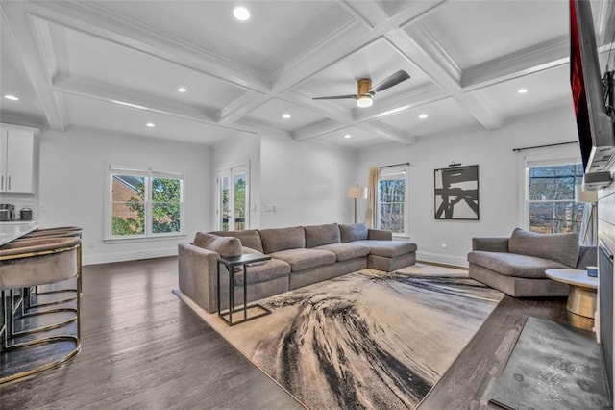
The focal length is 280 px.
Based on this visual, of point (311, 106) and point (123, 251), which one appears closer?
point (311, 106)

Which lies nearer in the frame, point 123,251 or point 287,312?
point 287,312

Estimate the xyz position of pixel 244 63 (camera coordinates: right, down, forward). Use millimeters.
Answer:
(-720, -1621, 3162)

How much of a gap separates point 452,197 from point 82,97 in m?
6.49

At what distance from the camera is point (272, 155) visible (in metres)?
5.64

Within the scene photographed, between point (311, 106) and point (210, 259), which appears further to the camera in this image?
point (311, 106)

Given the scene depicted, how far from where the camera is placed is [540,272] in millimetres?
3416

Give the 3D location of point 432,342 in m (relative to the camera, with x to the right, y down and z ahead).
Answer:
(1.08, 1.18, 2.39)

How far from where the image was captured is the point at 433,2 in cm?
203

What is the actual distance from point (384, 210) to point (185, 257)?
488 centimetres

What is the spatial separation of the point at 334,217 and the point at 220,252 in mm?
4152

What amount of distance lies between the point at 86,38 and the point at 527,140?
6.28 meters

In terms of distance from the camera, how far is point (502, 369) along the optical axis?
78.5 inches

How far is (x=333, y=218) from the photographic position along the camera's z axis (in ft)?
22.6

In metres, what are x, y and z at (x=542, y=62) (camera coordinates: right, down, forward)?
(2.40, -1.46, 2.83)

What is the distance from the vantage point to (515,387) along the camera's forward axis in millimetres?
1785

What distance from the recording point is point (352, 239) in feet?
18.7

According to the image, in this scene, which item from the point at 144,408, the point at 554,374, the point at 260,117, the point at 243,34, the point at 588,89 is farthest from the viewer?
the point at 260,117

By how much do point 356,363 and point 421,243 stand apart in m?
4.57

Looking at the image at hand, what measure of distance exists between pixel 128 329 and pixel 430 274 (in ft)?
14.3

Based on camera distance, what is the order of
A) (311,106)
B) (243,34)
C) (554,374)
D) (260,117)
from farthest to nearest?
1. (260,117)
2. (311,106)
3. (243,34)
4. (554,374)

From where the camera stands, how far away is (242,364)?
206 cm

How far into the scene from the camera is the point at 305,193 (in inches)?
245
